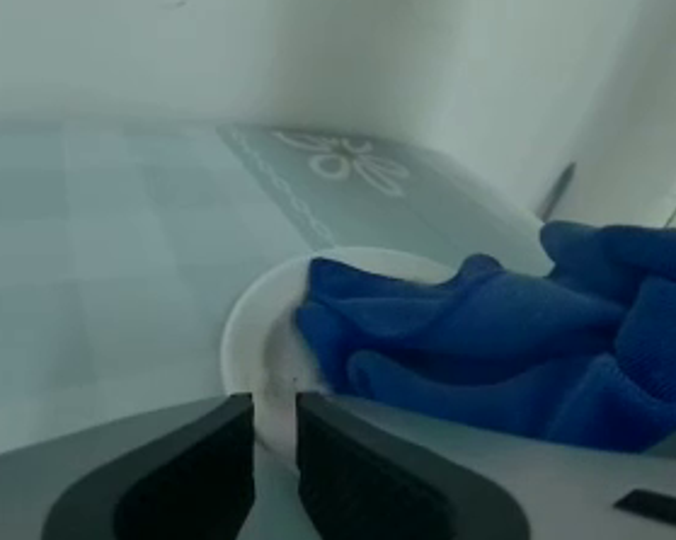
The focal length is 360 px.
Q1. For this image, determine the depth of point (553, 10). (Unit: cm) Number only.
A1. 51.1

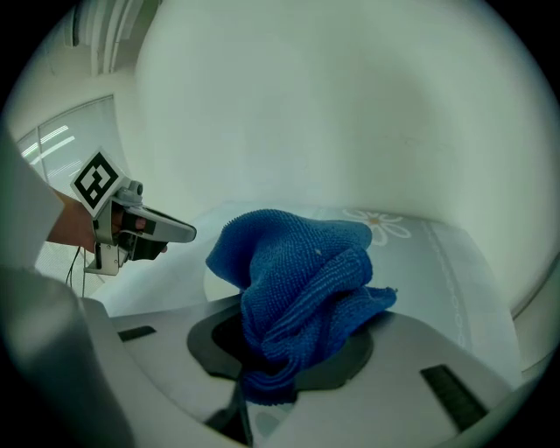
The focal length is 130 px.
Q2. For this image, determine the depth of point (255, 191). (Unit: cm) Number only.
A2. 47.8

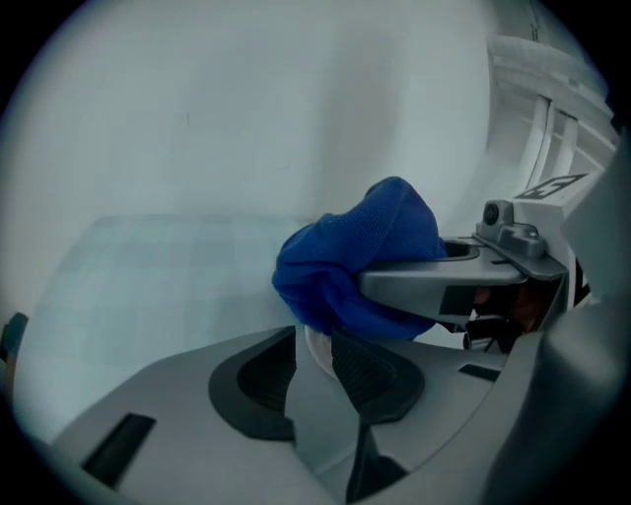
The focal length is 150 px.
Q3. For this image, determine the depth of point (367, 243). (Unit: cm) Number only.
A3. 8.0

